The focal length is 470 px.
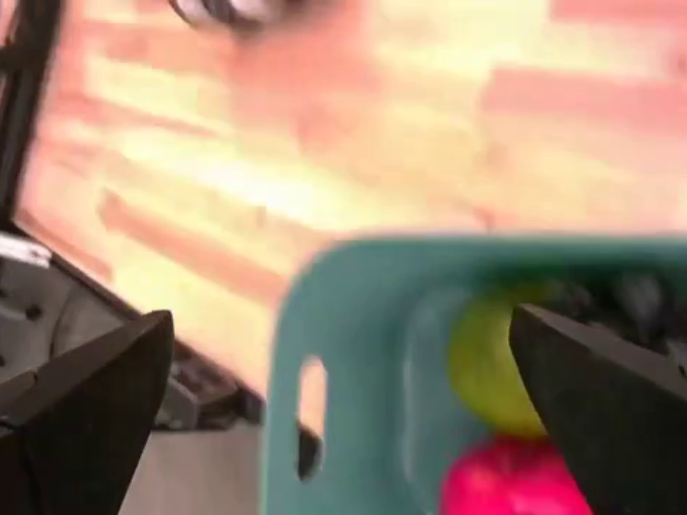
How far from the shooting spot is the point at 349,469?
26.1cm

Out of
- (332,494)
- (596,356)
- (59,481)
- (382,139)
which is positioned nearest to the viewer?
(59,481)

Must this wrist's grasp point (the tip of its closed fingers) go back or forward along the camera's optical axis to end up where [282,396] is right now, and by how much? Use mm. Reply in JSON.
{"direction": "forward", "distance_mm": 109}

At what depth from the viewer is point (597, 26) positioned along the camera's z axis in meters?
0.269

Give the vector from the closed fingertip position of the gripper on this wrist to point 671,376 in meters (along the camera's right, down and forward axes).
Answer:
(0.047, 0.000, -0.036)

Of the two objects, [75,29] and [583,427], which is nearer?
[583,427]

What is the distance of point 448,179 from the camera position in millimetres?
306

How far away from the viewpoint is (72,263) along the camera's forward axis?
507mm

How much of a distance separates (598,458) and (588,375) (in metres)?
0.014

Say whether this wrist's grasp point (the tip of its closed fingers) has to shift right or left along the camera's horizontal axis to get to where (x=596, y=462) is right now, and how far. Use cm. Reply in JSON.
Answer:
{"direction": "right", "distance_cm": 4.2}

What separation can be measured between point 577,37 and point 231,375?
0.334m

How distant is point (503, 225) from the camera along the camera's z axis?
0.946 ft

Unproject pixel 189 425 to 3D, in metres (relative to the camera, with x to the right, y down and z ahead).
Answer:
(-0.109, 0.119, 0.322)

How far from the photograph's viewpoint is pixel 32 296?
6.090 ft

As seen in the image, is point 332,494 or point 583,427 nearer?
point 583,427

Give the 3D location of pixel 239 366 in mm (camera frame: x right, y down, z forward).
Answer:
(-85, 89, 375)

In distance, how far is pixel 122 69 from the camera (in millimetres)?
481

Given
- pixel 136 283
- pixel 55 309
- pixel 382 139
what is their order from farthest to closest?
1. pixel 55 309
2. pixel 136 283
3. pixel 382 139

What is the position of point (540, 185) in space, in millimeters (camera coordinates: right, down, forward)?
(114, -42, 280)

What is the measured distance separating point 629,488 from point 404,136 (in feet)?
0.891

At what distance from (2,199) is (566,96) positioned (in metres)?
0.646

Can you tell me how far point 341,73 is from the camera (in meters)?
0.346

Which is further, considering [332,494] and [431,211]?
[431,211]

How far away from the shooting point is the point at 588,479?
8.7cm

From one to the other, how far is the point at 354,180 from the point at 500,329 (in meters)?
0.157

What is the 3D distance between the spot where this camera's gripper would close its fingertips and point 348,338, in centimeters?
14.7
